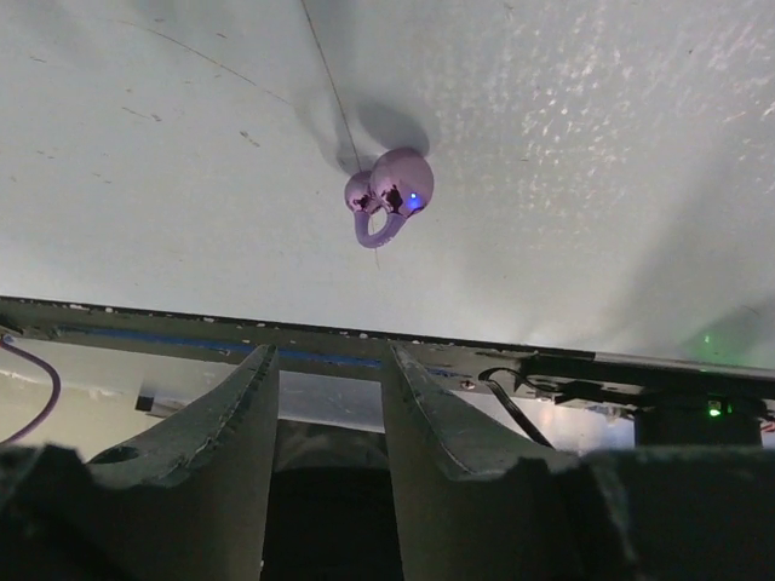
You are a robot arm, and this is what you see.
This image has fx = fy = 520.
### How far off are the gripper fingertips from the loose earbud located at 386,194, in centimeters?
About 4.7 centimeters.

